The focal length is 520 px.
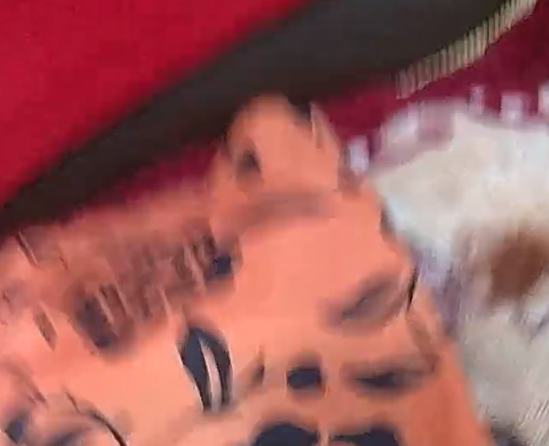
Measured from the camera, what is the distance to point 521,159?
24.7cm

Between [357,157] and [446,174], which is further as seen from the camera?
[357,157]

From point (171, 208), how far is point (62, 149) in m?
0.144

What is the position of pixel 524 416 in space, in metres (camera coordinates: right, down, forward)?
(0.082, 0.055, 0.143)

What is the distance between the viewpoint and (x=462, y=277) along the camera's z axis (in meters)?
0.195

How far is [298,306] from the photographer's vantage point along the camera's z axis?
0.543ft

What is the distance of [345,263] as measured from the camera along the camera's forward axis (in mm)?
176

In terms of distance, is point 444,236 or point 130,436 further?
point 444,236

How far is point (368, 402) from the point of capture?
138 mm

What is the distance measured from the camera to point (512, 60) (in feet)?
1.079

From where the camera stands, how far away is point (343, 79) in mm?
363

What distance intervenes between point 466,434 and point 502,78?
0.899 ft

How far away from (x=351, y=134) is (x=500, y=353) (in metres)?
0.182

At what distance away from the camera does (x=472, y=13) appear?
357mm

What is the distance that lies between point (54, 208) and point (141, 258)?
0.178 meters

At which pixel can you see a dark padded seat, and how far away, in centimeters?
[379,36], 35.8 centimeters

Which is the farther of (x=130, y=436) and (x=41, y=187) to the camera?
(x=41, y=187)

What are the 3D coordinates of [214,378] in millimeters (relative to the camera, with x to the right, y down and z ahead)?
(-18, 48, 153)
